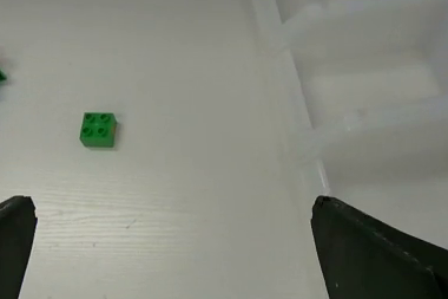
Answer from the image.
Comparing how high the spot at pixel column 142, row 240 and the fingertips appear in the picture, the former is lower.
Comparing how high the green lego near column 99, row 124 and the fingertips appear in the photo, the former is higher.
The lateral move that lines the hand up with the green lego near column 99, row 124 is 0.075 m left.
